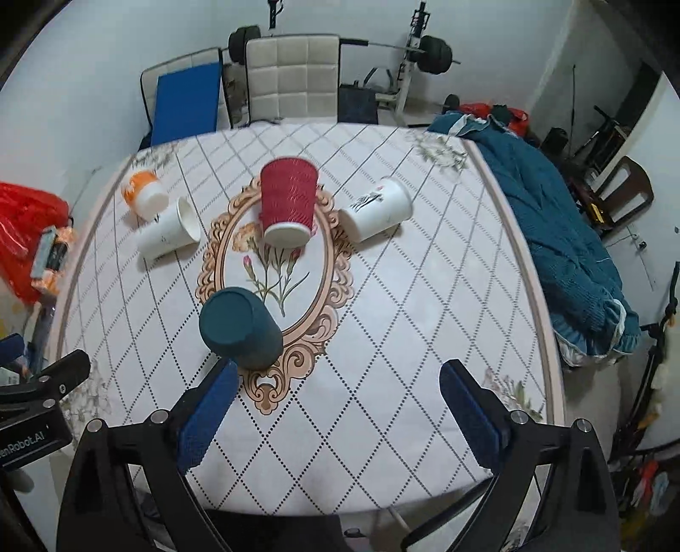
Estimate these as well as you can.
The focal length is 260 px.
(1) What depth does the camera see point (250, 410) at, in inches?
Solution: 10.8 inches or so.
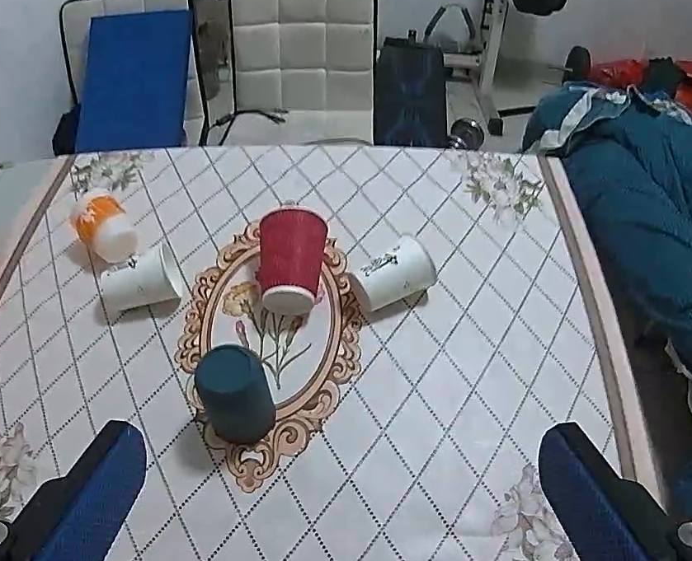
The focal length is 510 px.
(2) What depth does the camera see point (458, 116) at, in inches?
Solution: 87.1 inches or so.
